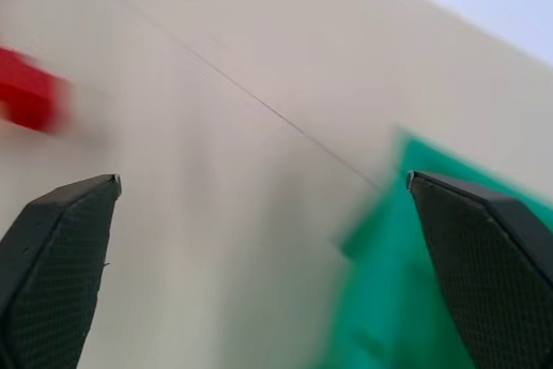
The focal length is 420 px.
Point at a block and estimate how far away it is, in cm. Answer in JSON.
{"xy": [28, 93], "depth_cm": 22.4}
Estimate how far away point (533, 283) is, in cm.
6.1
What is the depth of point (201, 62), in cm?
34.6
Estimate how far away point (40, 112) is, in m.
0.235
